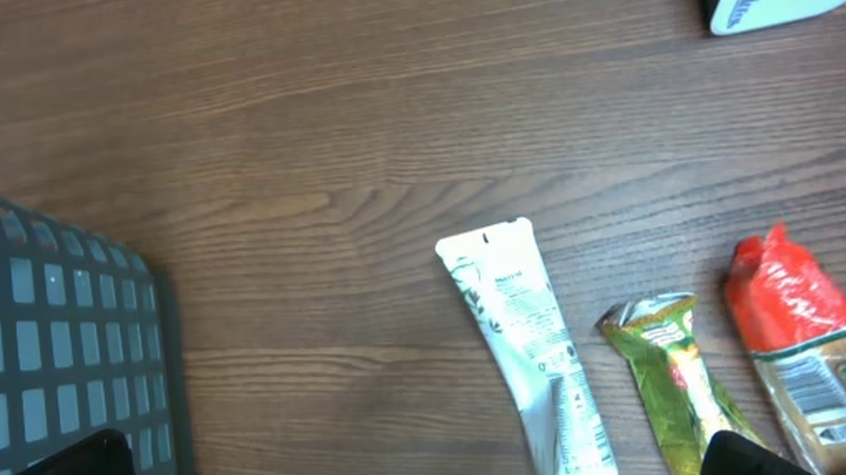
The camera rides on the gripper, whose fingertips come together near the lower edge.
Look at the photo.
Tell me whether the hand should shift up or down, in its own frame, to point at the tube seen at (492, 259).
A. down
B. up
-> A. down
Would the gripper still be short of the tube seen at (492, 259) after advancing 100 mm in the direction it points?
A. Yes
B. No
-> A. Yes
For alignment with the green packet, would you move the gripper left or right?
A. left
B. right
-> B. right
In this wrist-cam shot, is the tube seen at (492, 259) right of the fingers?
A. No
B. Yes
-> B. Yes
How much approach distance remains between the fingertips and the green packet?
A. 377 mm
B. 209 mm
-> B. 209 mm
